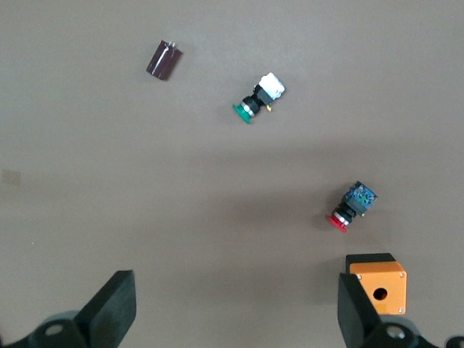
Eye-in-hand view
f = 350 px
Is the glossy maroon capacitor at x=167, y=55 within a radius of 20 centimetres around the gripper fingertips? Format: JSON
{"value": false}
